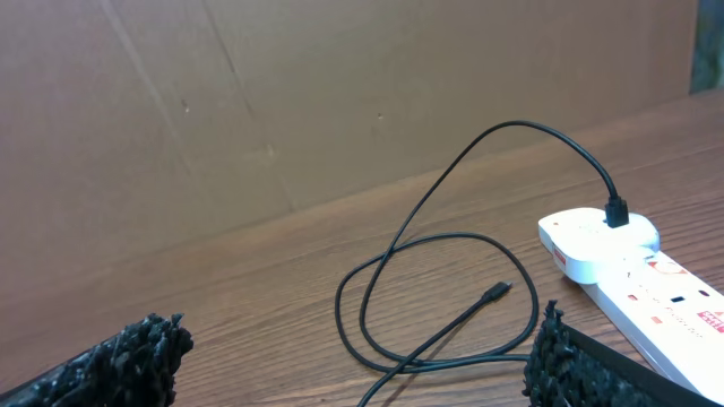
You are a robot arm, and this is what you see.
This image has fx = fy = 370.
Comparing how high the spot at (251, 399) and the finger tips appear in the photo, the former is lower.
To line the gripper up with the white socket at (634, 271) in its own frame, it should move 8.2 in right and 3.7 in down.
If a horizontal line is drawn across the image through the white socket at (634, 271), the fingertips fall below it.
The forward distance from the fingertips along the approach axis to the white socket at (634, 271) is 6.3 in.
